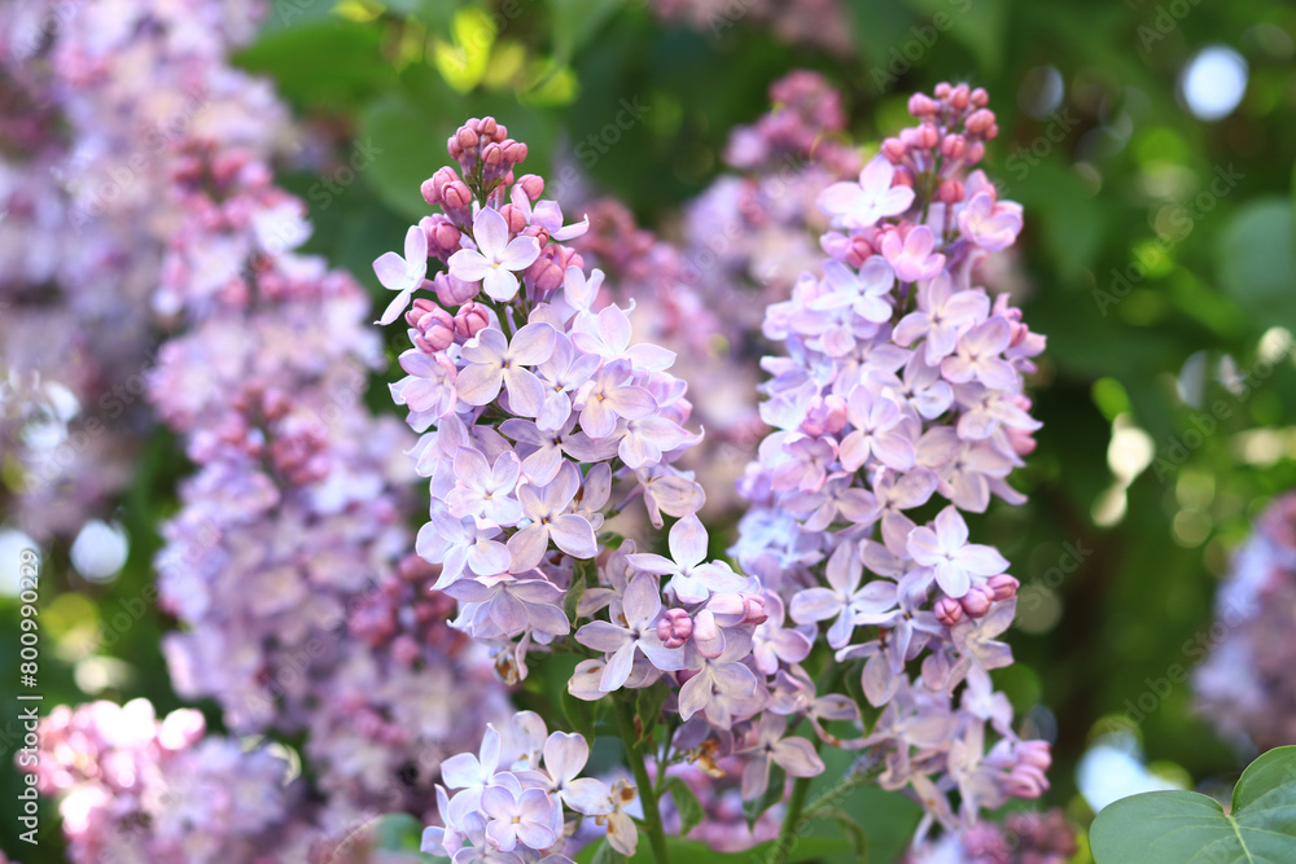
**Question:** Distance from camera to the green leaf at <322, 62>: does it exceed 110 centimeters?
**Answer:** nope

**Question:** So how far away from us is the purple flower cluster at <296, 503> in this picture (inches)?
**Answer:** About 16.3 inches from the camera.

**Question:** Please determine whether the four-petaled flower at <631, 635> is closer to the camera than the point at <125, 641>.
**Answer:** yep

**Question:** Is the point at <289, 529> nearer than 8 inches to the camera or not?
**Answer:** nope

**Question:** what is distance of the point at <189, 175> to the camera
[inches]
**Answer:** Close to 18.6 inches.

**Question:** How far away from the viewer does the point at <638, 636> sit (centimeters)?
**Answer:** Roughly 28.9 centimeters.

